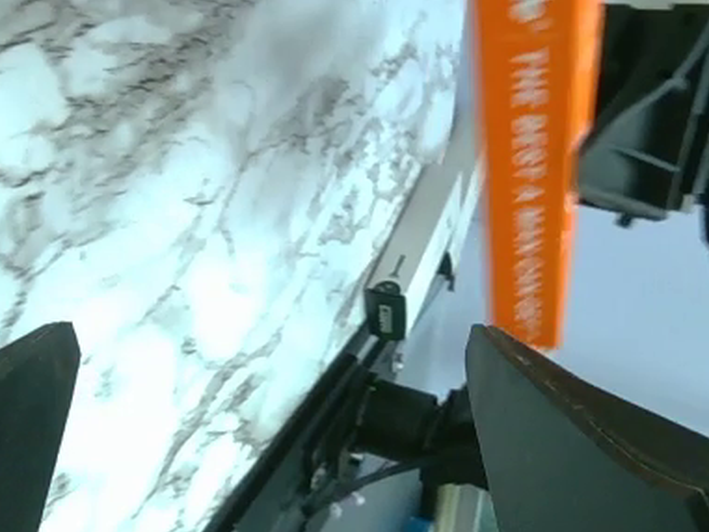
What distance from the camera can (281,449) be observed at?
49.1cm

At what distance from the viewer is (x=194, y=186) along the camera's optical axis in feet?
1.015

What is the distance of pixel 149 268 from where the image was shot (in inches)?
11.51

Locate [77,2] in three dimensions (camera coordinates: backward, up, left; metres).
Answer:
(-0.220, 0.083, 0.087)

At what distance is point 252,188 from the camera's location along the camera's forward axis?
36.2 centimetres

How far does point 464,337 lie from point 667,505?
2.805 ft

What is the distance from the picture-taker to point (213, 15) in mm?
294

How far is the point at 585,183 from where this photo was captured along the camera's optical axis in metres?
0.319

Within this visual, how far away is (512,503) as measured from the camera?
122mm

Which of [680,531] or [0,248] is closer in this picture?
[680,531]

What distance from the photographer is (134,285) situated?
0.285m

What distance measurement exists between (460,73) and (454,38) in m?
0.052

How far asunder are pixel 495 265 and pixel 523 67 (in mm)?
78

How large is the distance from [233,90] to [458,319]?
635 millimetres

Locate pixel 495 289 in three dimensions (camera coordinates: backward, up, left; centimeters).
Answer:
(-25.6, -0.8, -4.8)

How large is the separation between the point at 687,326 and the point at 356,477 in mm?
426

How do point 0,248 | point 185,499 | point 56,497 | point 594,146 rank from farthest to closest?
point 185,499, point 594,146, point 56,497, point 0,248

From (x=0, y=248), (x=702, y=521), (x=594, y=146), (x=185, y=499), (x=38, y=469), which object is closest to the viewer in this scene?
(x=702, y=521)

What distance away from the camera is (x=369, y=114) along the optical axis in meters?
0.503

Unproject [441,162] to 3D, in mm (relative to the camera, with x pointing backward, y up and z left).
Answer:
(-731, 103, -86)

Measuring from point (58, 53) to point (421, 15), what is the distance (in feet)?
1.307

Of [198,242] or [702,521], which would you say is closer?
[702,521]

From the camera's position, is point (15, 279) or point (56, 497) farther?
point (56, 497)
